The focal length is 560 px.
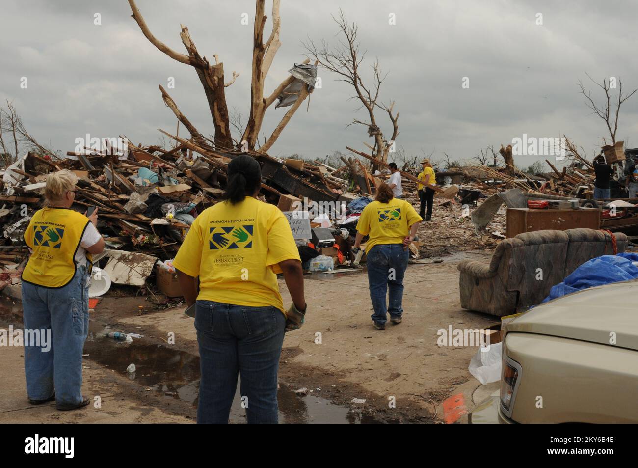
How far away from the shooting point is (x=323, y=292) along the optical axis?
9.04 metres

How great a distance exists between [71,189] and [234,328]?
221 centimetres

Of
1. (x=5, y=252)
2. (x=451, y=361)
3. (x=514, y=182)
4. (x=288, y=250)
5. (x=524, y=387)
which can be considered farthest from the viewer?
(x=514, y=182)

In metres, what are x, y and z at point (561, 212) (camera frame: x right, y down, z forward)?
(4.23, -0.38, 9.74)

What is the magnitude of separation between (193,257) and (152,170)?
11092 millimetres

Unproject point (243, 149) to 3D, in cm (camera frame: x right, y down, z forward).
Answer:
(-215, -243, 1594)

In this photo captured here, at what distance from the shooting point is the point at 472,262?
7219 millimetres

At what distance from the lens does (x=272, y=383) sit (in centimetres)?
304

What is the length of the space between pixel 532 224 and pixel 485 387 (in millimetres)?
5623

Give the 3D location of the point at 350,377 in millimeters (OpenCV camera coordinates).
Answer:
(306, 1386, 5391)

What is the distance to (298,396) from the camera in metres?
4.99

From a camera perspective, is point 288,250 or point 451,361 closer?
point 288,250

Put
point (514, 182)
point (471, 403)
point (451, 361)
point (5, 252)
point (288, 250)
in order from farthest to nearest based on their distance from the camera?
point (514, 182), point (5, 252), point (451, 361), point (471, 403), point (288, 250)

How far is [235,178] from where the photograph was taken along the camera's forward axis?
3.07 metres

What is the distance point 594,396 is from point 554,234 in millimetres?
5381

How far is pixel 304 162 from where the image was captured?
15.4 meters

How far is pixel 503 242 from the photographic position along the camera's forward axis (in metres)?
6.58

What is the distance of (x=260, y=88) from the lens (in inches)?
743

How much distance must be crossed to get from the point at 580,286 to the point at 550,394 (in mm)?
3584

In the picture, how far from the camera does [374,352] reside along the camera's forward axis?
6.03 metres

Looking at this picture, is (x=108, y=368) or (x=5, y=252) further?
(x=5, y=252)

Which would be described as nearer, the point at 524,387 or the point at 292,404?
the point at 524,387
